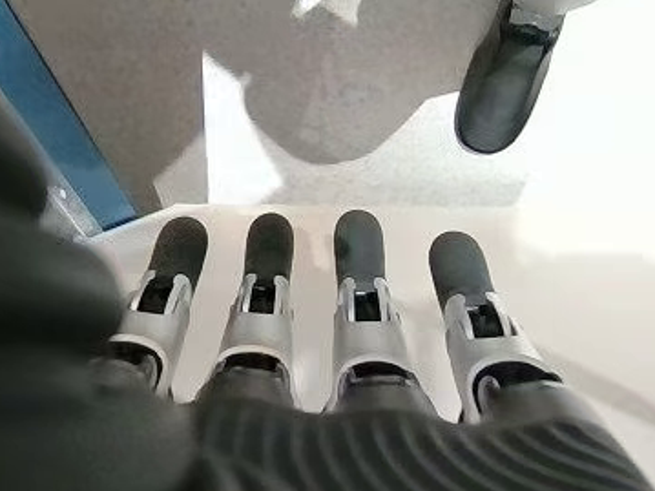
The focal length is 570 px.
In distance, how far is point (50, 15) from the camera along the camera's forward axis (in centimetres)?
52.3

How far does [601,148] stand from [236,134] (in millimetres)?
333

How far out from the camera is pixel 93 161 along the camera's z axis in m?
0.376

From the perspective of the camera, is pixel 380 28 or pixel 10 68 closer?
pixel 10 68

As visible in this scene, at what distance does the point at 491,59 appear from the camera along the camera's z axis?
480 millimetres

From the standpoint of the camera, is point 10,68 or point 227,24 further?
point 227,24

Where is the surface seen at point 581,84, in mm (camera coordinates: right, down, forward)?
(220, -142, 526)

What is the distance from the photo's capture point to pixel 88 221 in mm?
371

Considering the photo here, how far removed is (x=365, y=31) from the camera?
1.695 ft

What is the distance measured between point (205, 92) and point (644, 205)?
417 mm

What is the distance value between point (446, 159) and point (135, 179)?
0.308 m

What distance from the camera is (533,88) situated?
1.618 ft

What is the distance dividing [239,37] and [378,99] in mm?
142

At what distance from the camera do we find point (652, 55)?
0.515 metres

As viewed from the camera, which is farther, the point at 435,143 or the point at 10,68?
the point at 435,143

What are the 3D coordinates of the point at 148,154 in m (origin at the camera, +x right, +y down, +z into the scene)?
(-0.180, -0.092, 0.564)

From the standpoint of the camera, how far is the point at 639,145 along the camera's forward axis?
1.775 ft

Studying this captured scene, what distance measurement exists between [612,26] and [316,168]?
277mm

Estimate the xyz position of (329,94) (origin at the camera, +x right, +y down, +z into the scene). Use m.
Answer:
(0.002, -0.144, 0.538)

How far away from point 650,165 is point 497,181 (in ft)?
0.416

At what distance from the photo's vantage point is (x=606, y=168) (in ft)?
1.802
